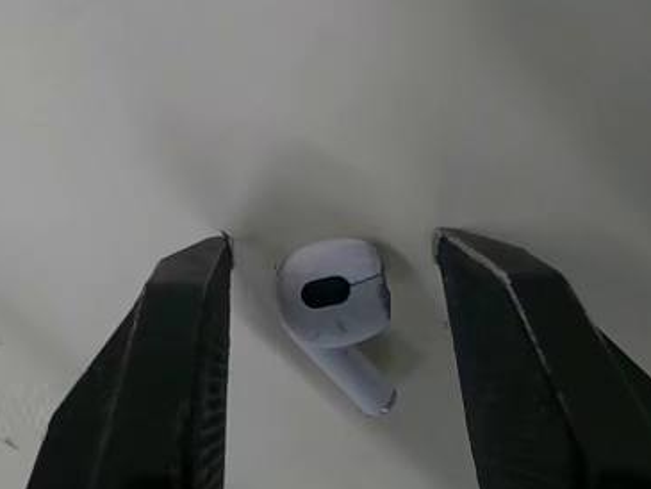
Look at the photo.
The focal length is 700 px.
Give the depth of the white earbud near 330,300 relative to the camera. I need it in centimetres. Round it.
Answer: 10 cm
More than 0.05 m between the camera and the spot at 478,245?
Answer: Yes
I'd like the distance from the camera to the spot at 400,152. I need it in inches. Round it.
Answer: 4 in
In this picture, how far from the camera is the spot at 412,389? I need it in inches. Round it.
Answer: 5 in
